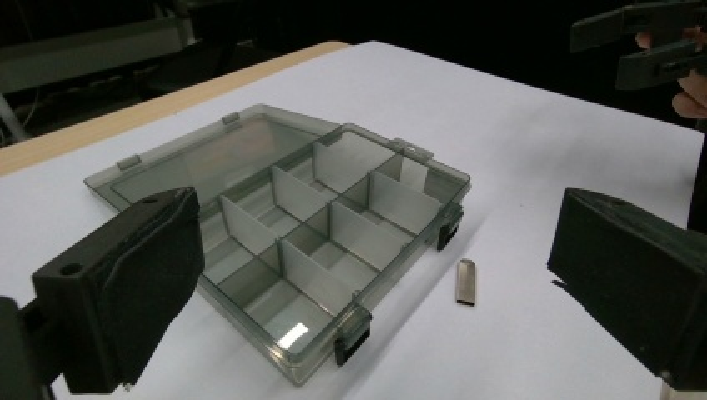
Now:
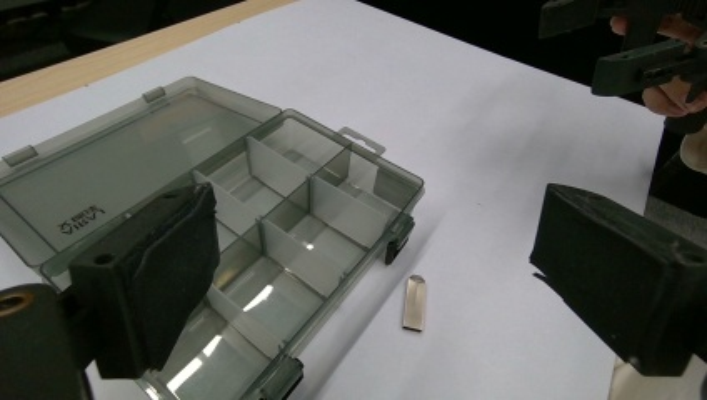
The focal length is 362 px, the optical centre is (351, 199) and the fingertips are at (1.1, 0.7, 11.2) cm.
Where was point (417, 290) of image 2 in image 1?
[468, 271]
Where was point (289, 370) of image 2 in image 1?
[361, 317]
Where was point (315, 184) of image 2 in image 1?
[375, 178]
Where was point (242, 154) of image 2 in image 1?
[308, 160]
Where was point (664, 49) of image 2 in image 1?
[678, 47]
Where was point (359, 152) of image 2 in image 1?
[410, 156]
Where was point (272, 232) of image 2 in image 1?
[341, 213]
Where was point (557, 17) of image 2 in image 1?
[586, 34]
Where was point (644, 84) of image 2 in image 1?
[663, 78]
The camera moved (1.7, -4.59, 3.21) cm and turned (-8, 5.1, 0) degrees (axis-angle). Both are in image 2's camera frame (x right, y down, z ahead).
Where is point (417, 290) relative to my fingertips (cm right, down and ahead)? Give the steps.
In image 1: (468, 271)
Lens distortion: small
Corrected for the turn = (468, 271) rotated by (8, -5.1, 0) degrees = (432, 218)
Disparity in y = 218 - 290 = -72 px
Pixels from centre = 218 - 199 = 19 px
Depth = (focal length · move down - pixels from centre · move ahead) / disparity = (362 · (-4.59) - 19 · 3.21) / (-72) = (-1661.58 - 60.99) / (-72) = -1722.57 / (-72) = 23.9 cm
Right of the camera = (x - centre x) · depth / focal length = (417 - 351) · 23.9 / 362 = 4.4 cm
Down from the camera = (y - centre y) · depth / focal length = (290 - 199) · 23.9 / 362 = 6.0 cm
Offset = (right, down, depth) - fingertips = (4.4, 6.0, 23.9) - (1.1, 0.7, 11.2) = (3.3, 5.3, 12.7) cm
Would the fingertips close on that exact spot? no
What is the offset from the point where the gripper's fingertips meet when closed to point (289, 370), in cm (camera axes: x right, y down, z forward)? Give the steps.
In image 1: (361, 317)
Lens distortion: small
Corrected for the turn = (361, 317) rotated by (8, -5.1, 0) degrees = (329, 263)
Disparity in y = 263 - 370 = -107 px
Pixels from centre = 263 - 199 = 64 px
Depth = (focal length · move down - pixels from centre · move ahead) / disparity = (362 · (-4.59) - 64 · 3.21) / (-107) = (-1661.58 - 205.44) / (-107) = -1867.02 / (-107) = 17.4 cm
Right of the camera = (x - centre x) · depth / focal length = (289 - 351) · 17.4 / 362 = -3.0 cm
Down from the camera = (y - centre y) · depth / focal length = (370 - 199) · 17.4 / 362 = 8.2 cm
Offset = (right, down, depth) - fingertips = (-3.0, 8.2, 17.4) - (1.1, 0.7, 11.2) = (-4.1, 7.5, 6.2) cm
Would the fingertips close on that exact spot? no
